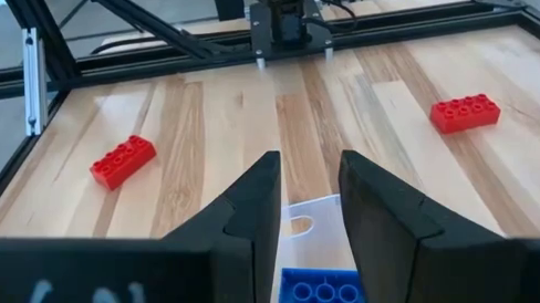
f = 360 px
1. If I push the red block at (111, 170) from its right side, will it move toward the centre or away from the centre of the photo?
Away from the centre.
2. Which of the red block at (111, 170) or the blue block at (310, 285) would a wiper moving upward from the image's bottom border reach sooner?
The blue block.
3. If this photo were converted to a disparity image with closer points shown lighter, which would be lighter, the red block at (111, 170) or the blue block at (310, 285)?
The blue block.
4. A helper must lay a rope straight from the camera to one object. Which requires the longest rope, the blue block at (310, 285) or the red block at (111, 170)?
The red block.
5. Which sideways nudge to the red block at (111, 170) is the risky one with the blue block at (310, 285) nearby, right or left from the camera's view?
Right.
